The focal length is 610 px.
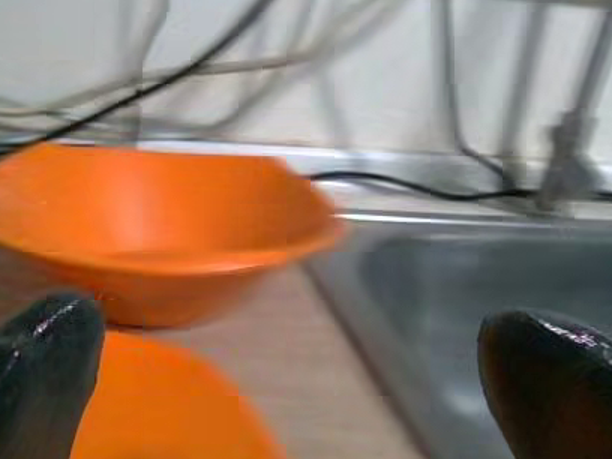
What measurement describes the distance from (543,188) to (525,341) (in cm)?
50.5

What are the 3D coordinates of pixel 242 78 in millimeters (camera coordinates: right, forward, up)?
(-55, 524, 127)

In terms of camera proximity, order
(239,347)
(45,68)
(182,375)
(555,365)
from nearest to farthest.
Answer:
(555,365), (182,375), (239,347), (45,68)

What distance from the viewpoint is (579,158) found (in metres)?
0.530

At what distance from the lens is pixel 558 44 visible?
23.15 inches

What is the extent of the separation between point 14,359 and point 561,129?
22.04 inches

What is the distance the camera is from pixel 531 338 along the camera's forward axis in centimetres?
8.9

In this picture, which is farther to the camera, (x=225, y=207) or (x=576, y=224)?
(x=576, y=224)

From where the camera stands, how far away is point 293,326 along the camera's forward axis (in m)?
0.314

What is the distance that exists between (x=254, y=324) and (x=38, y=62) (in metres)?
0.305

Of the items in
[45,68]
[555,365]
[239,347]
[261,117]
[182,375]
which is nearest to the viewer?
[555,365]

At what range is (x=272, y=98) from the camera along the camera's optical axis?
0.540 m

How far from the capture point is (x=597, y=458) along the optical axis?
7.4cm

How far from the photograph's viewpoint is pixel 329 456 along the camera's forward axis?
0.219m

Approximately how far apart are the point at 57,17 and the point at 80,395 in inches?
17.62

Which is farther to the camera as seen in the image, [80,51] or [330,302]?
[80,51]

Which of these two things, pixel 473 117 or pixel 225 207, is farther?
pixel 473 117

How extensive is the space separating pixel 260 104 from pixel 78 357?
469mm

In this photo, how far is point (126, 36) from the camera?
1.578ft

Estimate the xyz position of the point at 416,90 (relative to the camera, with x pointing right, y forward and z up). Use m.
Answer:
(0.098, 0.572, 0.124)

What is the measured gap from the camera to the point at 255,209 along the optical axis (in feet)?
1.238

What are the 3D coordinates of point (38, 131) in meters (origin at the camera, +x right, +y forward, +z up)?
(-0.213, 0.473, 0.078)

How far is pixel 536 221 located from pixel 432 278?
0.379ft
